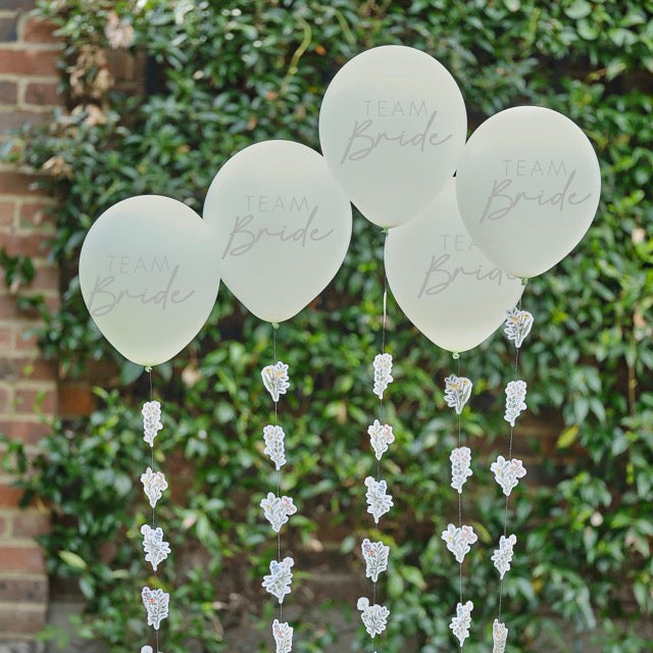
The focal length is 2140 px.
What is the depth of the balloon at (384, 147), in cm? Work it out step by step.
Edge pixels: (390, 45), (390, 228)
Physical size ≈ 34.4 cm
Size in the image = 228 - 45 = 183 px
Distance = focal length · physical size / size in the image = 2140 · 34.4 / 183 = 402.3 cm
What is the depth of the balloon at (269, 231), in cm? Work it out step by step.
Edge pixels: (274, 140), (274, 324)
Physical size ≈ 35.4 cm
Size in the image = 324 - 140 = 184 px
Distance = focal length · physical size / size in the image = 2140 · 35.4 / 184 = 411.7 cm
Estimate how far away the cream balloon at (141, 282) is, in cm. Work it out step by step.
Edge pixels: (151, 194), (151, 368)
Physical size ≈ 32.8 cm
Size in the image = 368 - 194 = 174 px
Distance = focal length · physical size / size in the image = 2140 · 32.8 / 174 = 403.4 cm
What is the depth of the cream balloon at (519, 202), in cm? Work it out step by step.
Edge pixels: (526, 105), (526, 279)
Physical size ≈ 32.5 cm
Size in the image = 279 - 105 = 174 px
Distance = focal length · physical size / size in the image = 2140 · 32.5 / 174 = 399.7 cm
